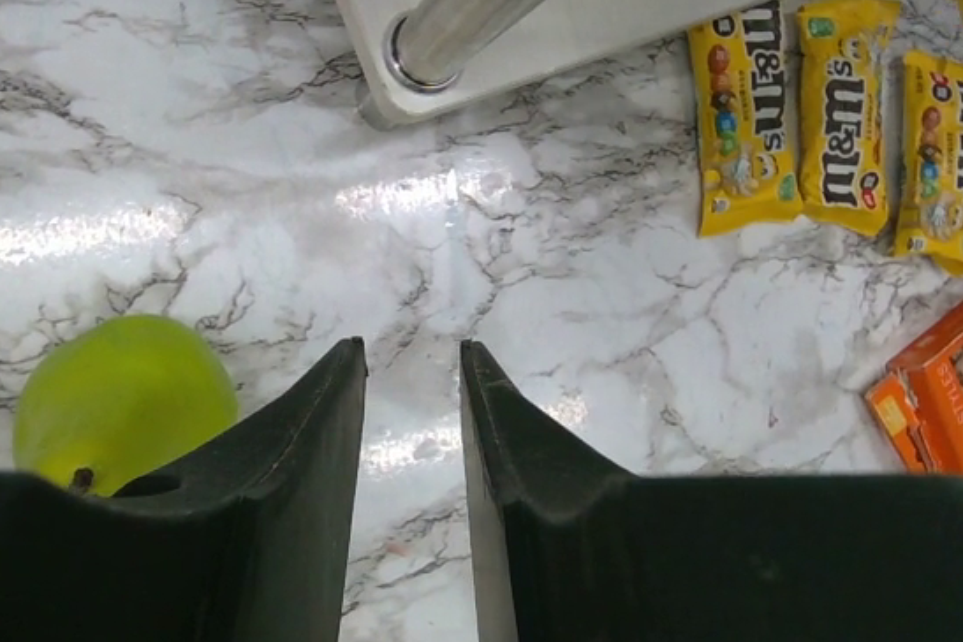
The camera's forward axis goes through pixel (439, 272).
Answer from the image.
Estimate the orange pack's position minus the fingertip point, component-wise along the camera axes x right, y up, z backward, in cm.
29.2, -5.8, -24.5
